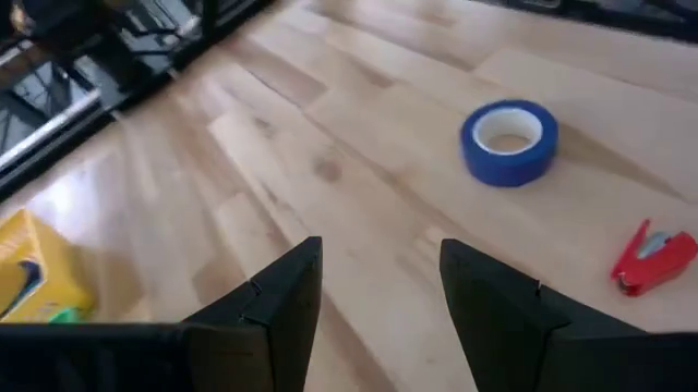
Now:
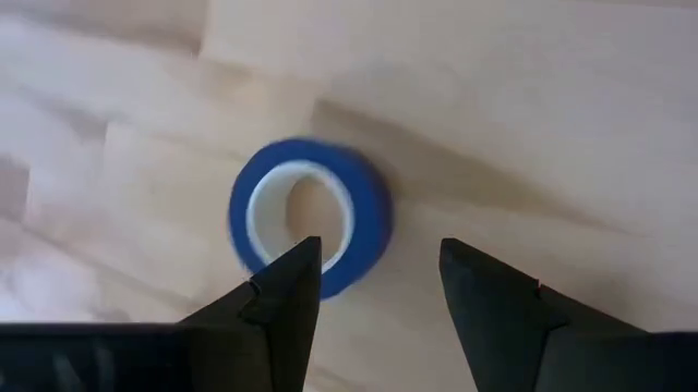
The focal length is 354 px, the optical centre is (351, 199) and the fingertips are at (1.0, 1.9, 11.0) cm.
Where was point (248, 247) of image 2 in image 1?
[469, 140]
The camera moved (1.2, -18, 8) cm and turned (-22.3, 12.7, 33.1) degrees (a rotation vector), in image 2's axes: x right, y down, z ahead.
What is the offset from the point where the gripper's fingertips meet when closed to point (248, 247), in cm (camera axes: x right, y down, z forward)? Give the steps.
Match in image 1: (469, 140)
Lens distortion: small
Without the rotation = (469, 140) rotated by (22.3, -12.7, -33.1) degrees = (302, -51)
Shift in y = -51 − 247 = -298 px
Pixels from centre = -51 − 199 = -250 px
Depth = (focal length × move down − pixels from centre × move ahead) / shift = (354 × (-18) − (-250) × 8) / (-298) = (-6372 − (-2000)) / (-298) = -4372 / (-298) = 14.7 cm
Right of the camera = (x − centre x) × depth / focal length = (248 − 351) × 14.7 / 354 = -4.3 cm
Down from the camera = (y − centre y) × depth / focal length = (247 − 199) × 14.7 / 354 = 2.0 cm
Offset = (right, down, depth) − fingertips = (-4.3, 2.0, 14.7) − (1.0, 1.9, 11.0) = (-5.3, 0.1, 3.7) cm
Between the fingers? no
